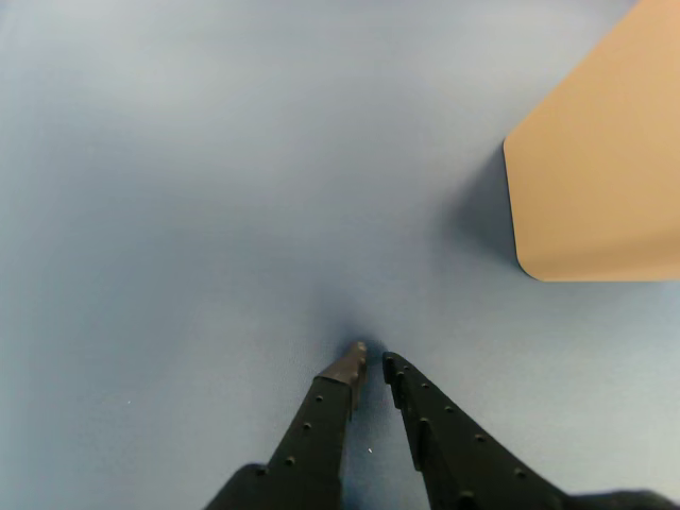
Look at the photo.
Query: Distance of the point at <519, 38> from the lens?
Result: around 12.7 cm
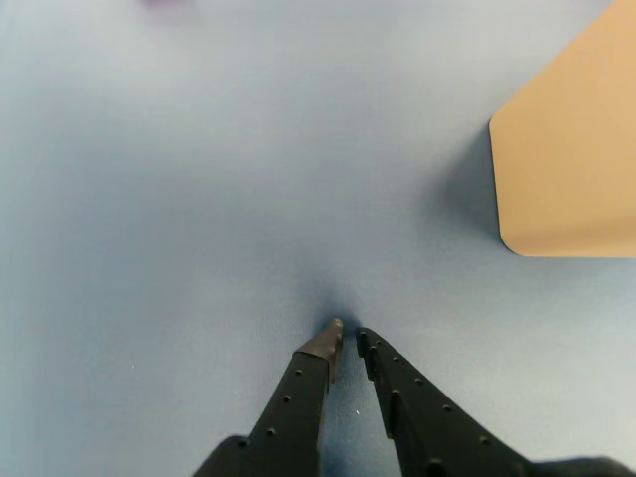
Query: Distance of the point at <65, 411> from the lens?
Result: around 13.0 cm
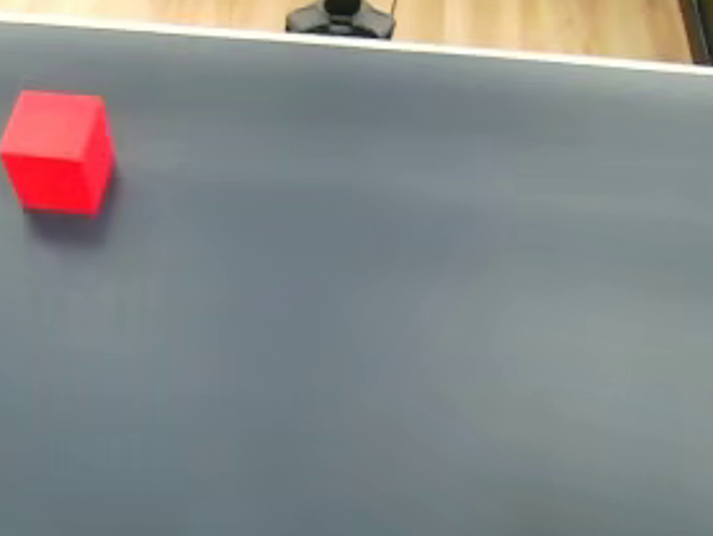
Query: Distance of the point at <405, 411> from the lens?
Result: around 23.3 cm
